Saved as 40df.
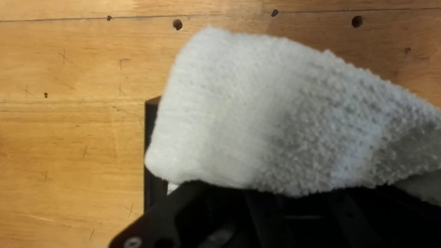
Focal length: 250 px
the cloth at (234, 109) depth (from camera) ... 10.8 cm
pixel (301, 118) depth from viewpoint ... 10.1 cm
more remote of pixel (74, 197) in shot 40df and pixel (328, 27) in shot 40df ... pixel (74, 197) in shot 40df
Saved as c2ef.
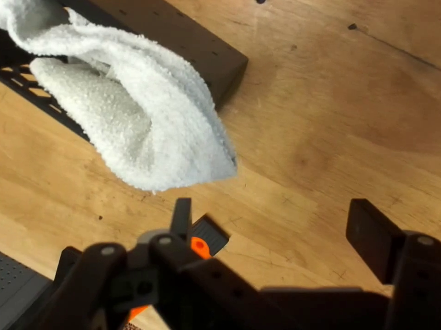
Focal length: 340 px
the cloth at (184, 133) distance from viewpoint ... 17.3 cm
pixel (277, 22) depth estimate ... 28.6 cm
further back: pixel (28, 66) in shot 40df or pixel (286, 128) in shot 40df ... pixel (28, 66) in shot 40df
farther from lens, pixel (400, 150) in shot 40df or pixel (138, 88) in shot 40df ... pixel (138, 88) in shot 40df
